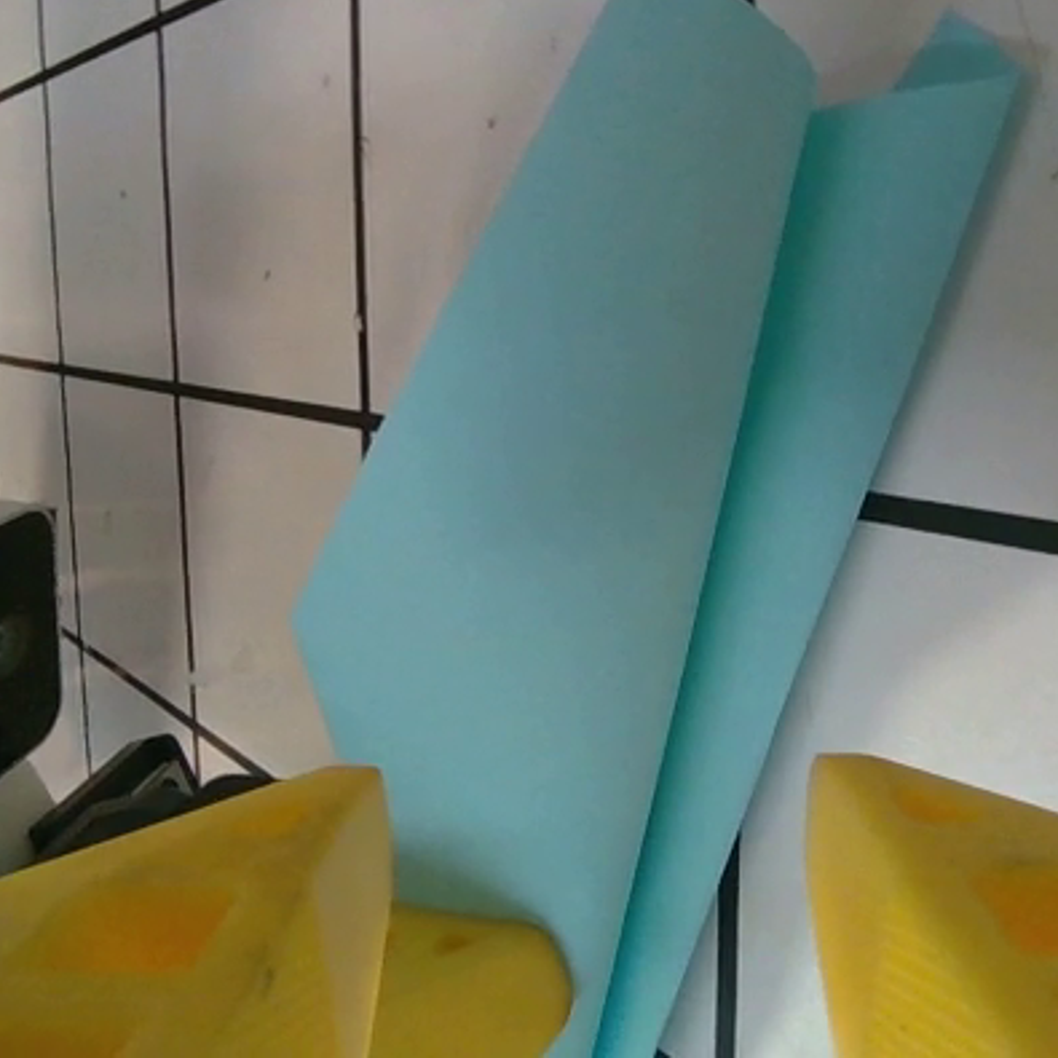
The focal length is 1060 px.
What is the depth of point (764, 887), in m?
0.156
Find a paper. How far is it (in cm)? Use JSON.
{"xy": [496, 614], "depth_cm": 13.7}
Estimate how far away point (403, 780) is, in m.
0.149
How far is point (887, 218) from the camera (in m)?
0.127
